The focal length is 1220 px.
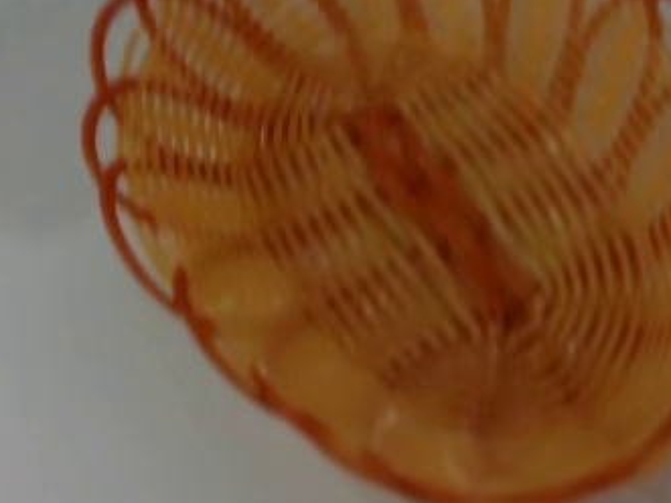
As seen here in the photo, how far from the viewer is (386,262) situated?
29.5 cm

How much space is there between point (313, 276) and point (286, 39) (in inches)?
2.60

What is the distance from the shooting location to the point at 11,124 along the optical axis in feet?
1.223

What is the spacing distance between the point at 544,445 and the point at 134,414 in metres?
0.106

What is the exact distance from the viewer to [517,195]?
0.294m

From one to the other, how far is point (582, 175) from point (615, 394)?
0.178 ft

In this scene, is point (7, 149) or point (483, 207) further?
point (7, 149)

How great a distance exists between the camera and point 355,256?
296mm

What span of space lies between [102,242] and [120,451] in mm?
63

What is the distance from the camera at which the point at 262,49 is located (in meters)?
0.320

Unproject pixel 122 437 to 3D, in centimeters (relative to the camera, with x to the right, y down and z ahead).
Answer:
(-5.2, 4.6, 31.3)

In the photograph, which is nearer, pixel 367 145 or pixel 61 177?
pixel 367 145

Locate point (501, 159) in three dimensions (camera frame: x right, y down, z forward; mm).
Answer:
(41, -23, 299)

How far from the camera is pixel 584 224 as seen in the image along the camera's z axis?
0.287 m

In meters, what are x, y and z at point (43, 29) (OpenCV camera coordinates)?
(-0.089, -0.068, 0.390)

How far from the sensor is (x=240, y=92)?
0.317 metres

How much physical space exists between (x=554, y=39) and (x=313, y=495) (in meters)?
0.128

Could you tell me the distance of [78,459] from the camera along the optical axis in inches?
12.32

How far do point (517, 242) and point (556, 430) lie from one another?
46 mm

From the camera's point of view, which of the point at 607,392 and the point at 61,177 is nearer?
the point at 607,392

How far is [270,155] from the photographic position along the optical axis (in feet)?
1.021
